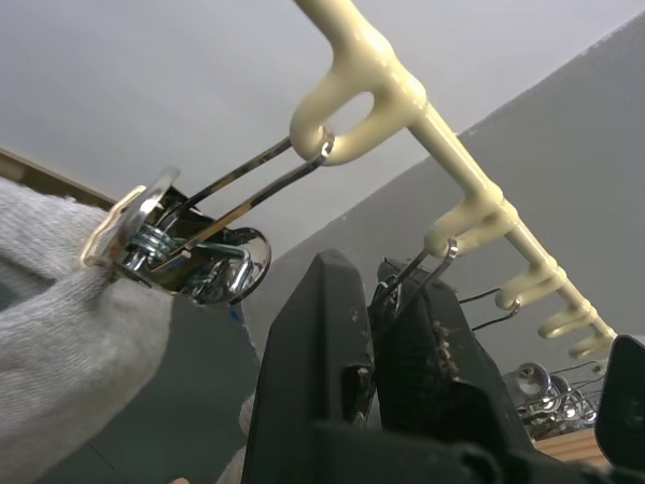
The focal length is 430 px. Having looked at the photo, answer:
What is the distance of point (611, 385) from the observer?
0.410 feet

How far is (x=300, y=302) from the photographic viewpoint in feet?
0.249

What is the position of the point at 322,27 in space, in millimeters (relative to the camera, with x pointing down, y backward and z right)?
(-37, -72, 0)

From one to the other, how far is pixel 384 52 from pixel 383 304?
0.047 meters

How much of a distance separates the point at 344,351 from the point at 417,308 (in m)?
0.018

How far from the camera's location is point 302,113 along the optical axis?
8.5 cm

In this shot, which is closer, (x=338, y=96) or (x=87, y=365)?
(x=338, y=96)

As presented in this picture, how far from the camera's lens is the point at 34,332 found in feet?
0.365

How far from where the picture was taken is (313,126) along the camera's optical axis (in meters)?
0.085

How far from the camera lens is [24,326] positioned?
110 mm

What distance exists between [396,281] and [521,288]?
0.307ft

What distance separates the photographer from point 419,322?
0.072 m

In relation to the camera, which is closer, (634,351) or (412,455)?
(412,455)

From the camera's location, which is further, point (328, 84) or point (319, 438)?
point (328, 84)

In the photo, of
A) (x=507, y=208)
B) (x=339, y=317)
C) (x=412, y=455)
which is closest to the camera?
(x=412, y=455)

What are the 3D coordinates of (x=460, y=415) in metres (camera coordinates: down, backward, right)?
(0.026, -0.062, 0.021)

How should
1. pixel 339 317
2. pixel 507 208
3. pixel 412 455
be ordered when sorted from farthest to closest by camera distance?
pixel 507 208, pixel 339 317, pixel 412 455

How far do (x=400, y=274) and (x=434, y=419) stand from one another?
28 millimetres

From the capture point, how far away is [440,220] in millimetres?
104

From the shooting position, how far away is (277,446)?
61mm

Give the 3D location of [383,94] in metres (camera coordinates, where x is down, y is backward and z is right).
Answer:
(-0.027, -0.079, 0.011)

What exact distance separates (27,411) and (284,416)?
0.335 feet
